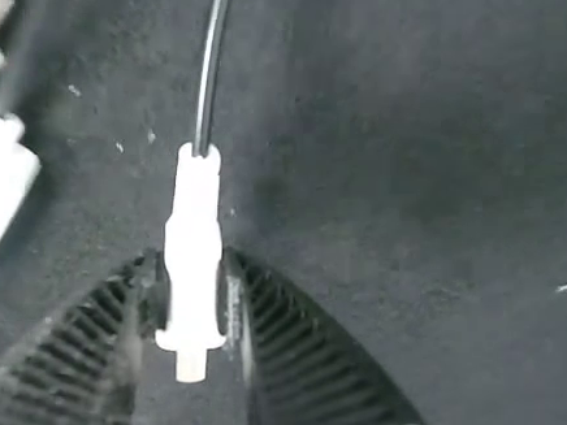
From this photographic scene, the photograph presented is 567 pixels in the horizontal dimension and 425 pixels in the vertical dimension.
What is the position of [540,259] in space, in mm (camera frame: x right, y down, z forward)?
(67, 12, 165)

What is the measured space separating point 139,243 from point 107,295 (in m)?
0.046

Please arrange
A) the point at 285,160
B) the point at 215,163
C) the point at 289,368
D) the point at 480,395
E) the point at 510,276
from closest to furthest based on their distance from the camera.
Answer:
the point at 289,368, the point at 215,163, the point at 285,160, the point at 510,276, the point at 480,395

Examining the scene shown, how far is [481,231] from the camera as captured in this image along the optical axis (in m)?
0.159

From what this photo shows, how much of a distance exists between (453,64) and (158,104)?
0.221ft

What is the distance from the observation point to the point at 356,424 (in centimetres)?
8.6

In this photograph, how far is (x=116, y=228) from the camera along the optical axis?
0.154 metres

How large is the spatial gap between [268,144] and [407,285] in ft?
0.189

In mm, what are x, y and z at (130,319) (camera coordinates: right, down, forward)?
(-28, 19, 106)

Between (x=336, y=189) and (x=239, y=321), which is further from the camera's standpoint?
(x=336, y=189)

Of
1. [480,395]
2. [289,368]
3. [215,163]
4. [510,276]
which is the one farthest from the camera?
[480,395]

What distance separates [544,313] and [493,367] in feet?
0.075

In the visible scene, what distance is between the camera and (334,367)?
3.83 inches

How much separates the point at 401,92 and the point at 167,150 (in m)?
0.057

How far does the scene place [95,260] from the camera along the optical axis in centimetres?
15.9

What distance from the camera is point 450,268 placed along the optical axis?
6.50 inches

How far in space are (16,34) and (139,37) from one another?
2.8cm

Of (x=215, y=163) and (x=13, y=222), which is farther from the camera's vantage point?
(x=13, y=222)

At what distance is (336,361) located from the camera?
0.099 m

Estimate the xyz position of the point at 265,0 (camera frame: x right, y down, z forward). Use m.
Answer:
(-0.004, -0.045, 0.125)

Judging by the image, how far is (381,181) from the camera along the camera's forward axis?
0.150m

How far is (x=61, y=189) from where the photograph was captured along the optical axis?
0.147 meters

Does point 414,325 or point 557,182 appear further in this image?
point 414,325
